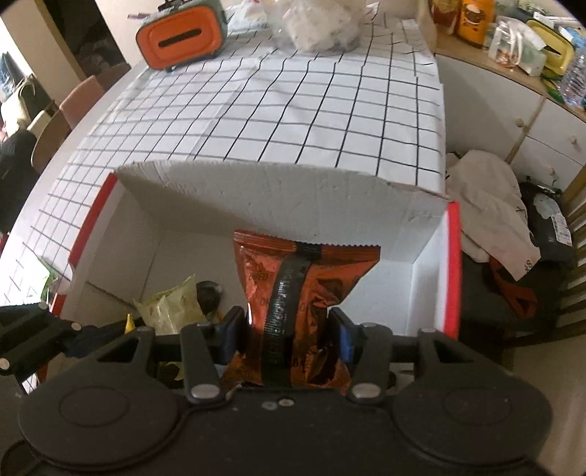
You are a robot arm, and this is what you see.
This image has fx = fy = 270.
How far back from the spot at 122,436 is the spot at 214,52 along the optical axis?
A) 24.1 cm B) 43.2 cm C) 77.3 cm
B) 43.2 cm
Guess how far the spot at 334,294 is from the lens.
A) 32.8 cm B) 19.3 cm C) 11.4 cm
C) 11.4 cm
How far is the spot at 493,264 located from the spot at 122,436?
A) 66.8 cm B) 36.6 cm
A) 66.8 cm
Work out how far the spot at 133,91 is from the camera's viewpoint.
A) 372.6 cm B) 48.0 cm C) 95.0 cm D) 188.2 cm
B) 48.0 cm
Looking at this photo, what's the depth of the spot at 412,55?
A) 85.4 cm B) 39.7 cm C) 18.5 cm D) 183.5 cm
B) 39.7 cm
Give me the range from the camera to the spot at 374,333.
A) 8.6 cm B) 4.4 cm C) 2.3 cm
A) 8.6 cm
